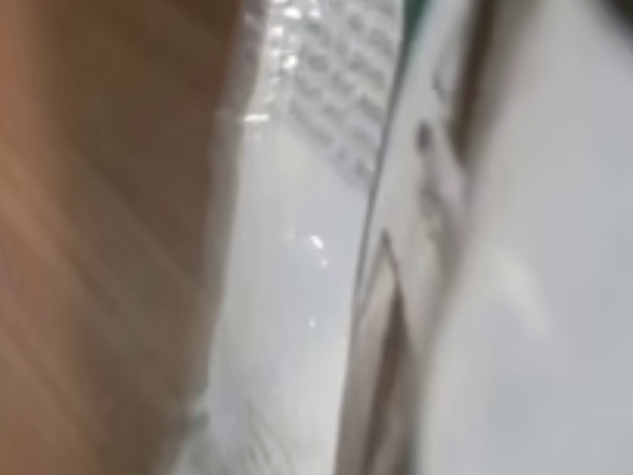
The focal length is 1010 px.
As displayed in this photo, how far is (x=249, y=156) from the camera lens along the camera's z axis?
0.164m

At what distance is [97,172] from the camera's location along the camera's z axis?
19.8 centimetres

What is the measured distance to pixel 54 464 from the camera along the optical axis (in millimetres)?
224

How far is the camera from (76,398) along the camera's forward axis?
0.214 metres

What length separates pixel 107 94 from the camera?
0.193 meters

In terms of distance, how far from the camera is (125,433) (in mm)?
201

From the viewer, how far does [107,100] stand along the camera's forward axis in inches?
7.61

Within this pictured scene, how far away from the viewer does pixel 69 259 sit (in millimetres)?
210

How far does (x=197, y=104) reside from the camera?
0.172 metres

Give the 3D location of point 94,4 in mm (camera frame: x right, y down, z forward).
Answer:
(-41, -44, 193)
